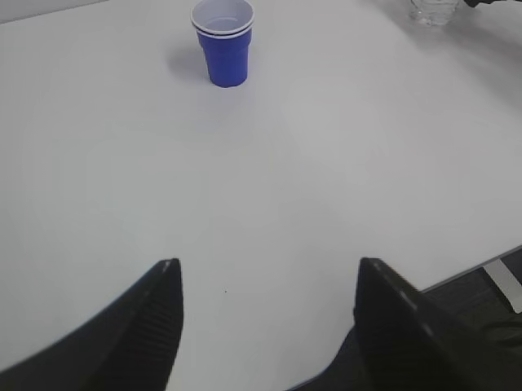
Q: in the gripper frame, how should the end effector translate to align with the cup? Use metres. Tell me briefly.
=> Correction is 0.05 metres left and 0.05 metres up.
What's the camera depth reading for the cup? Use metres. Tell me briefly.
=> Estimated at 0.45 metres.
